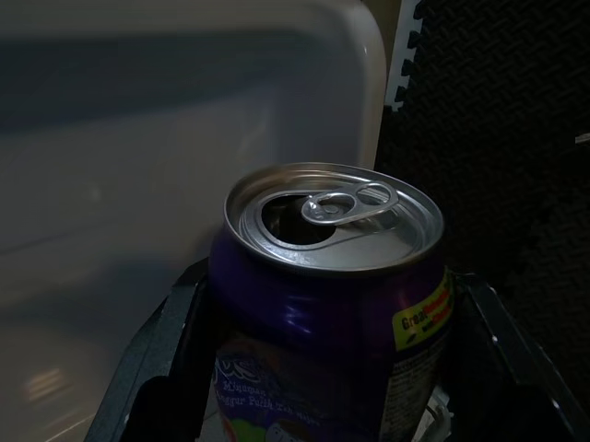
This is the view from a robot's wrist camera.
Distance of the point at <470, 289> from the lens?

approx. 7.6 centimetres

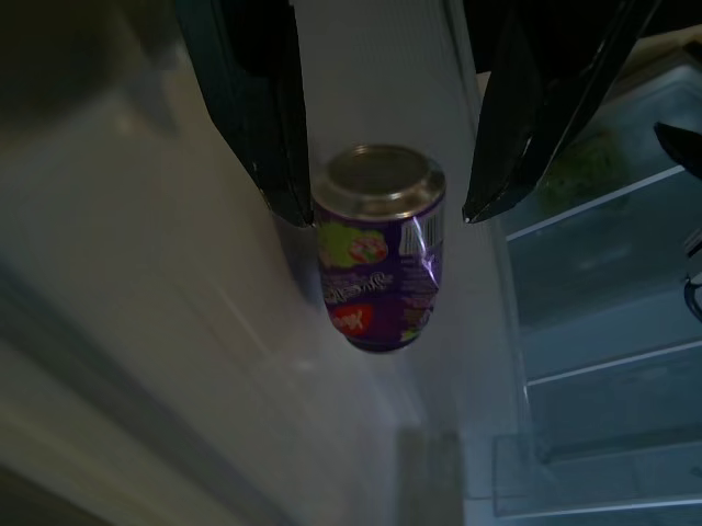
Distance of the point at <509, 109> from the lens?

approx. 8.1 centimetres

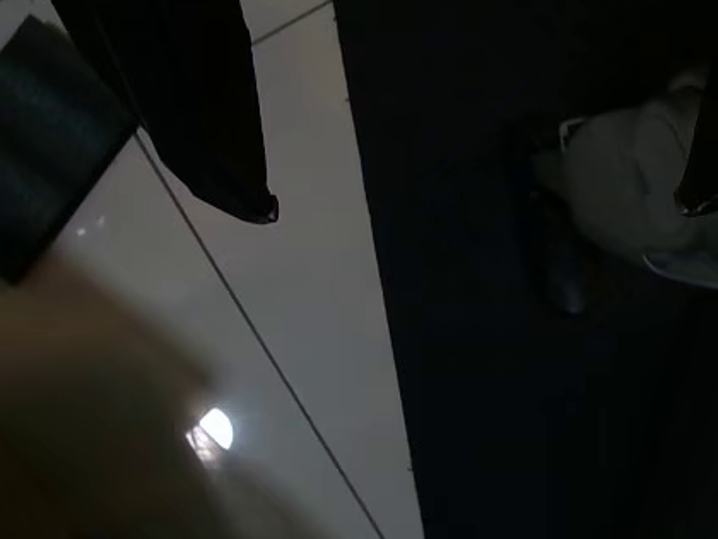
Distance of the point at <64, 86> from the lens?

approx. 59.4 centimetres

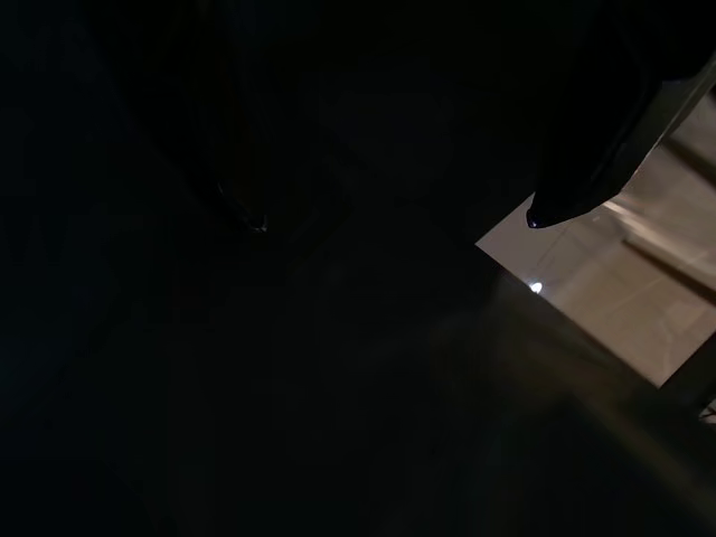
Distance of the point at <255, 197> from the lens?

approx. 10.2 centimetres

